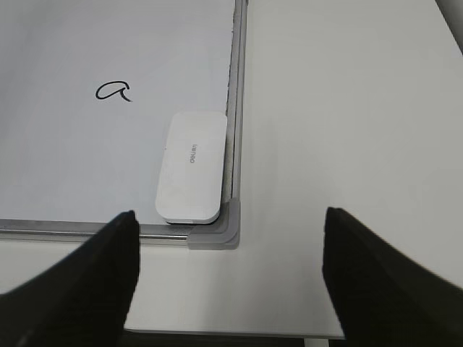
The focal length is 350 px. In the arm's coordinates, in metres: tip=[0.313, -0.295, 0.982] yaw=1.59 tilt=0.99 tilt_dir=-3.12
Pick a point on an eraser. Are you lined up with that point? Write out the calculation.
Eraser: pixel (192, 165)
Spot straight below the gripper: (228, 327)
Offset right in the image ≈ -0.036 m
Offset up in the image ≈ 0.154 m
Image right, in the arm's axes = (cos(yaw), sin(yaw)) = (cos(1.59), sin(1.59)) = (-0.019, 1.000)
Image up, in the arm's axes = (-sin(yaw), cos(yaw)) = (-1.000, -0.019)
Move = offset right × image right + offset up × image up = -0.036 × (-0.019, 1.000) + 0.154 × (-1.000, -0.019) = (-0.153, -0.039) m
Target = tip + move = (0.313, -0.295) + (-0.153, -0.039) = (0.160, -0.334) m
Distance to move = √((-0.153)² + (-0.039)²) = 0.158 m
Lined up (within 0.02 m)? 0.158 ≥ 0.02, so no
